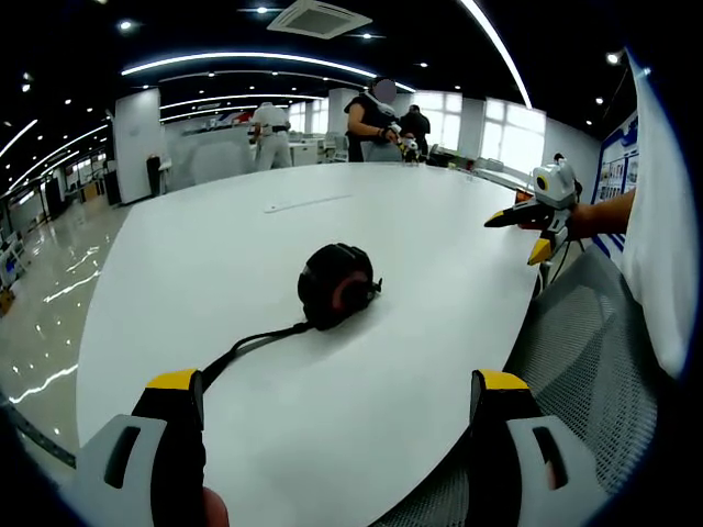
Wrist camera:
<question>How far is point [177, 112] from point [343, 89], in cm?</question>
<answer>I'd say 489.1 cm.</answer>
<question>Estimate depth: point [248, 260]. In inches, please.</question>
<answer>About 14.6 in from the camera.</answer>
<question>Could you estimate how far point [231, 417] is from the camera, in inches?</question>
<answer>About 6.2 in.</answer>
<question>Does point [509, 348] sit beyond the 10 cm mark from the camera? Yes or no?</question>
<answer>yes</answer>
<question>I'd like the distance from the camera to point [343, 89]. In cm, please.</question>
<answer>514.1 cm or so.</answer>
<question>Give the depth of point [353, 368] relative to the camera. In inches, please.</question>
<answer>Around 8.6 in.</answer>
